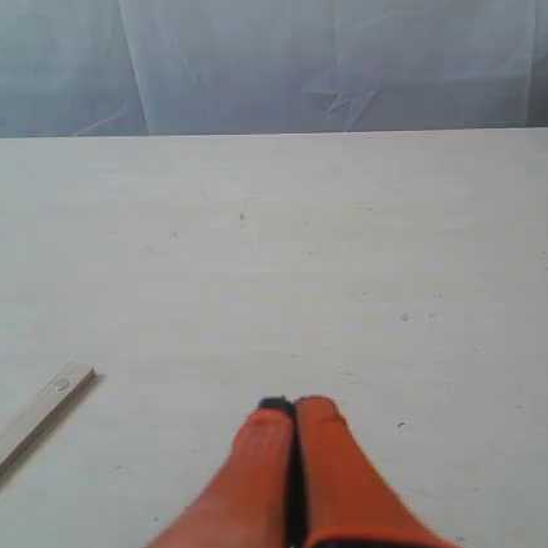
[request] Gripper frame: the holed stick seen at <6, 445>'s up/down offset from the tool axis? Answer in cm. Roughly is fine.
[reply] down: 13
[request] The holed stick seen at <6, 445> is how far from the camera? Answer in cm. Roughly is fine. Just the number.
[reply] 34
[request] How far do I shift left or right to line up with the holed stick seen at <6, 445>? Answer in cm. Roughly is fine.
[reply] left: 15
